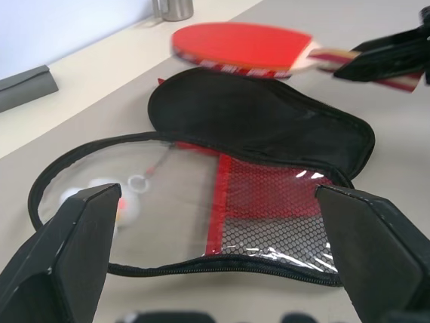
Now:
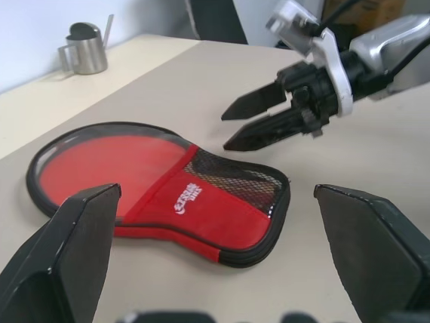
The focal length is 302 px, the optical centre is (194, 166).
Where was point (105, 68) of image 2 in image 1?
[191, 14]
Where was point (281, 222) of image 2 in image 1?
[366, 156]
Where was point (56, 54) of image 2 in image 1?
[150, 1]
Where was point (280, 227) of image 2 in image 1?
[364, 160]
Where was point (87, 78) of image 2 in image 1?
[174, 25]
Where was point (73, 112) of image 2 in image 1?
[165, 56]
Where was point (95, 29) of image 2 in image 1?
out of view
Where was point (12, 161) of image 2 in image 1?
[119, 96]
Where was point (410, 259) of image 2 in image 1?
on the gripper
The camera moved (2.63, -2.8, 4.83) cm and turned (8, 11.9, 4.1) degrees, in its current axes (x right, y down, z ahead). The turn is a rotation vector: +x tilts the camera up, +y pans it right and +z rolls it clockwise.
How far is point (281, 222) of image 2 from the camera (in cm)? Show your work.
In image 1: (366, 156)
Lens distortion: small
Corrected for the turn = (366, 156) rotated by (-8, -11.9, -4.1) degrees = (291, 188)
Disparity in y = 188 - 222 = -34 px
Pixels from centre = 188 - 166 = 22 px
Depth = (focal length * move down - pixels from centre * move ahead) / disparity = (302 * (-2.8) - 22 * 4.83) / (-34) = (-845.6 - 106.26) / (-34) = -951.86 / (-34) = 28.0 cm
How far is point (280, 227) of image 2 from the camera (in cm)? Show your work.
In image 1: (364, 160)
Lens distortion: small
Corrected for the turn = (364, 160) rotated by (-8, -11.9, -4.1) degrees = (290, 192)
Disparity in y = 192 - 227 = -35 px
Pixels from centre = 192 - 166 = 26 px
Depth = (focal length * move down - pixels from centre * move ahead) / disparity = (302 * (-2.8) - 26 * 4.83) / (-35) = (-845.6 - 125.58) / (-35) = -971.18 / (-35) = 27.7 cm
